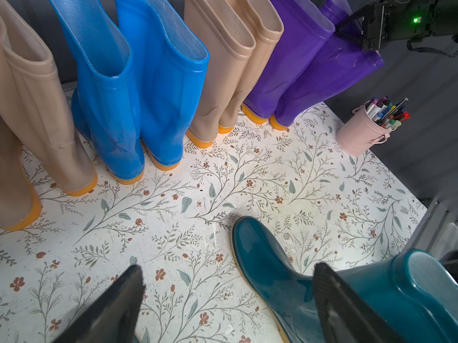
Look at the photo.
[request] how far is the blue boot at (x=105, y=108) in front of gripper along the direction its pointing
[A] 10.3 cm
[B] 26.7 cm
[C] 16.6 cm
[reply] [C] 16.6 cm
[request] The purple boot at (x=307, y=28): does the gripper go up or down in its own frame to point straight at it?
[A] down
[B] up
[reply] [B] up
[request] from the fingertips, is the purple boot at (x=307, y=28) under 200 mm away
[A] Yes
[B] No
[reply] [B] No
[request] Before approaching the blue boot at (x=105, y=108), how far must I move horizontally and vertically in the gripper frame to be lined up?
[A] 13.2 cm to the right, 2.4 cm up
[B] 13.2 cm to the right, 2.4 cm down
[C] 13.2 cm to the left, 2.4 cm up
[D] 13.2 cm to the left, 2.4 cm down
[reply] [C] 13.2 cm to the left, 2.4 cm up
